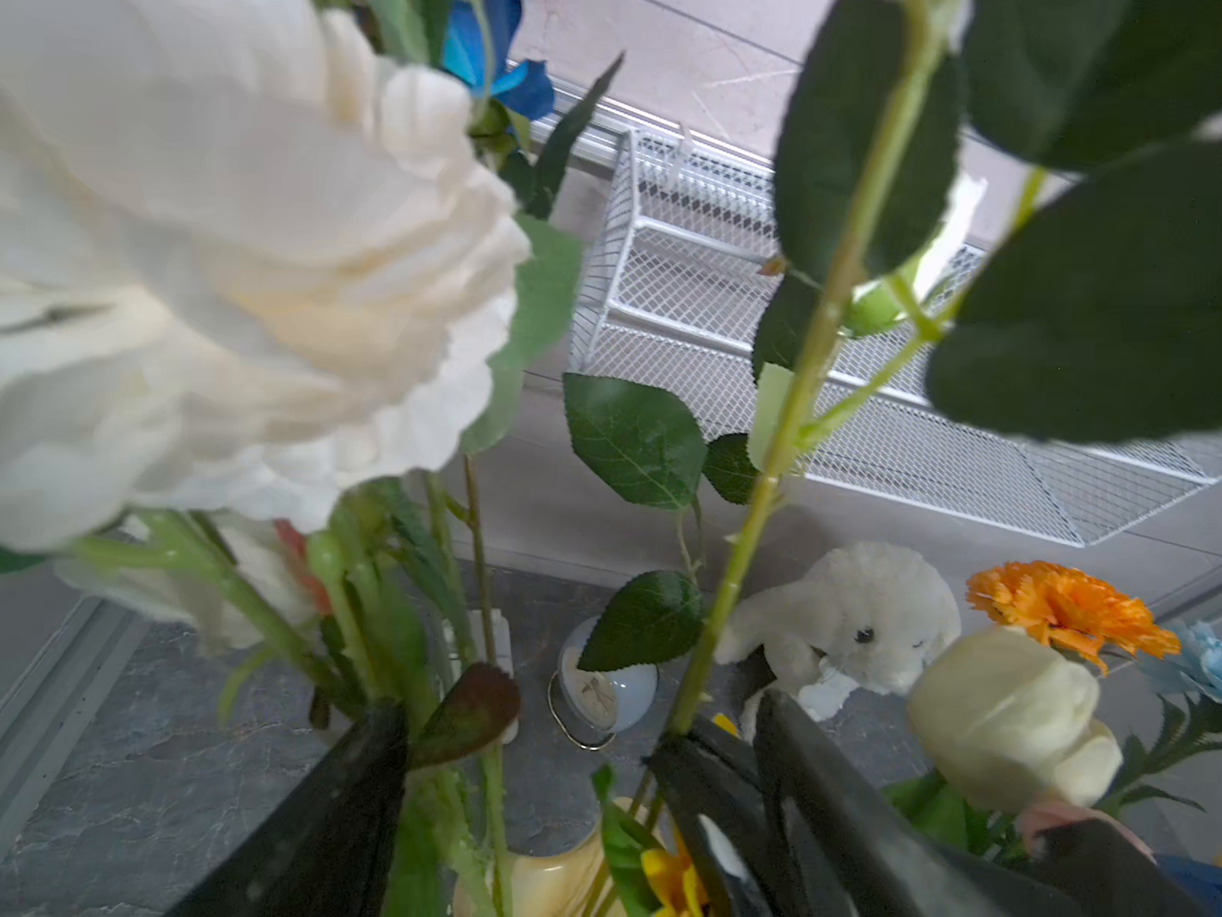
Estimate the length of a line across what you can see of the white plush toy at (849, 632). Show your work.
Real size ≈ 17.0 cm
Edge pixels: (775, 675), (943, 579)
Size in the image = sqrt((943 - 775)^2 + (675 - 579)^2) = 193 px
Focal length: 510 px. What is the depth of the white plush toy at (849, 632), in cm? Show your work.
Depth = focal length * real size / size in the image = 510 * 17.0 / 193 = 44.9 cm
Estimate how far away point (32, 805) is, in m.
0.34
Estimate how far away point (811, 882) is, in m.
0.08
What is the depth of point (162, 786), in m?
0.36
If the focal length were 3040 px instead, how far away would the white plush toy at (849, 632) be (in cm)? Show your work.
Depth = focal length * real size / size in the image = 3040 * 17.0 / 193 = 267.8 cm
